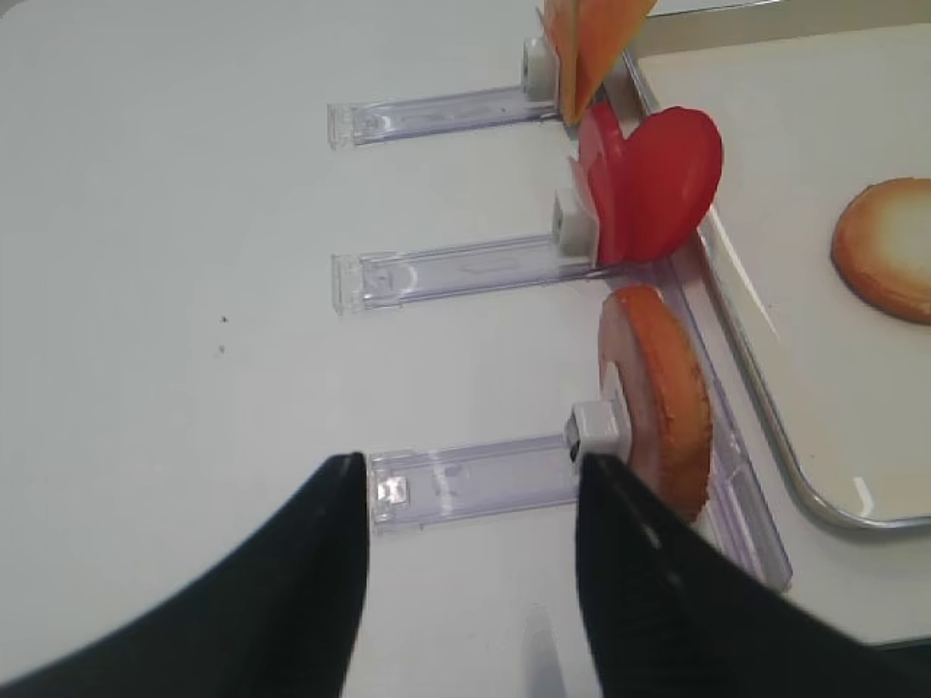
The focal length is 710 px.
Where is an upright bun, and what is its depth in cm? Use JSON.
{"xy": [658, 397], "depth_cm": 24.4}
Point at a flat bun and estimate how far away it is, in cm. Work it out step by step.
Pixel: (889, 263)
Opposite edges: (880, 183), (880, 310)
Apparent size = 310 − 183 = 127 px
Actual size ≈ 7.0 cm
Distance from the camera = focal length × actual size ÷ apparent size = 710 × 7.0 ÷ 127 = 39.1 cm
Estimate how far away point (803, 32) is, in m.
0.499
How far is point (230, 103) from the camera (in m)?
0.528
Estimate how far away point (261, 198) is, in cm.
46.9
